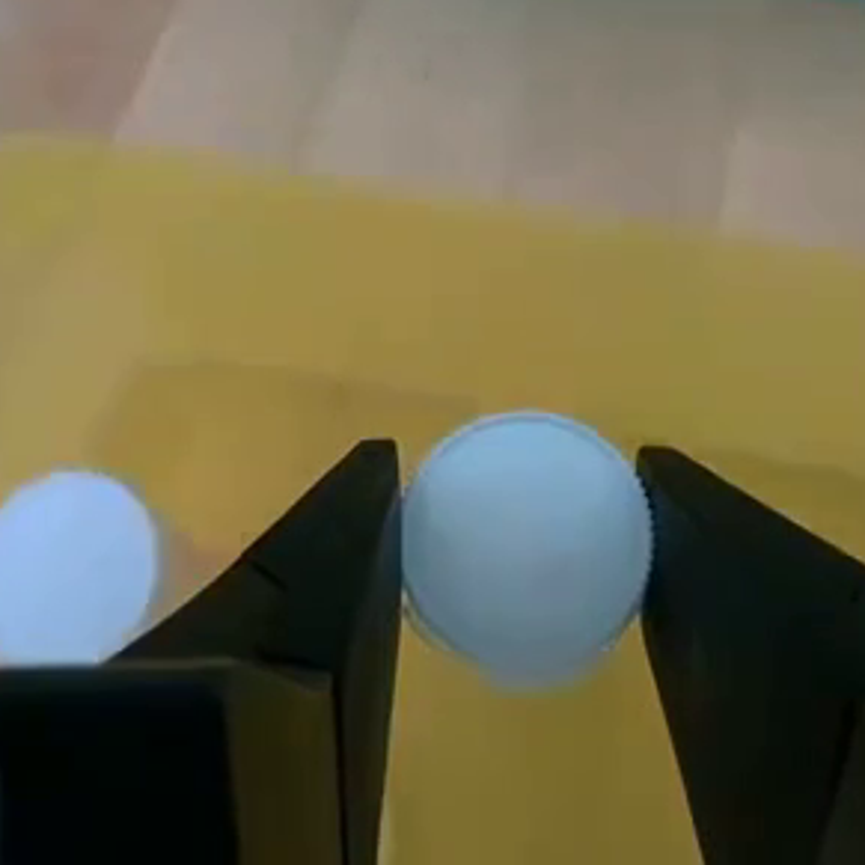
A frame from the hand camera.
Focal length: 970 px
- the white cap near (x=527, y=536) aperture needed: 2.6 cm.
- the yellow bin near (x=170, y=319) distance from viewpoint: 19.3 cm.
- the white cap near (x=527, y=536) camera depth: 9.9 cm.
